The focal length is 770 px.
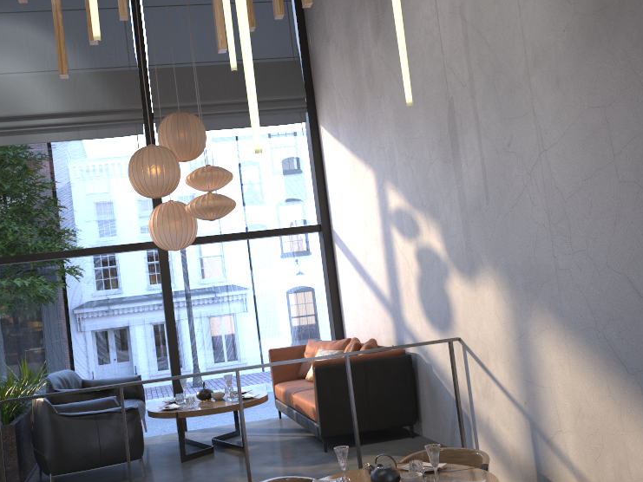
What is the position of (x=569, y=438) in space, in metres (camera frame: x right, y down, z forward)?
(1.34, 1.07, 4.21)

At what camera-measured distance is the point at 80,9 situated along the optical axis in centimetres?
819

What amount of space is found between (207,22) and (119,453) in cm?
486

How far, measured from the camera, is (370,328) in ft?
24.7

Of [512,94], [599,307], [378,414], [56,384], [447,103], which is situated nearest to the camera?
[599,307]

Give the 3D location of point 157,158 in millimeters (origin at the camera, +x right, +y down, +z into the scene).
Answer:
(-1433, -723, 6669)

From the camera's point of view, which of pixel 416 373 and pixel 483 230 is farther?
pixel 416 373

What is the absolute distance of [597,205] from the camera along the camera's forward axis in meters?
3.76

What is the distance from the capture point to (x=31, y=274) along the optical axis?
7.98 metres

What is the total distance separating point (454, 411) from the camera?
5720mm

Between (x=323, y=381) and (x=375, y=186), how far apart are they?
186 cm

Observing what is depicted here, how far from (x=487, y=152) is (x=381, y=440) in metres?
2.79

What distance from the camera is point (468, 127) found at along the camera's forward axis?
5.02 metres

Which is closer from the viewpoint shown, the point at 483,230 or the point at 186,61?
the point at 483,230

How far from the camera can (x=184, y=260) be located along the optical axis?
838 centimetres

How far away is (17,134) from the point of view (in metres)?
7.92

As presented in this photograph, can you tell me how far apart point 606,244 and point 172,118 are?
455 cm

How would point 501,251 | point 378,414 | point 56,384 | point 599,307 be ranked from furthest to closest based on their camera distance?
point 56,384 > point 378,414 > point 501,251 > point 599,307

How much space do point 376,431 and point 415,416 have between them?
0.62m

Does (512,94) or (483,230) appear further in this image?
(483,230)

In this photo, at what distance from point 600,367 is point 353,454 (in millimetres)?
2635

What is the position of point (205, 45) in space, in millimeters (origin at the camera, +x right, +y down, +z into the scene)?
(-1285, -2159, 8463)

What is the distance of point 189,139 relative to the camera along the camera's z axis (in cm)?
712
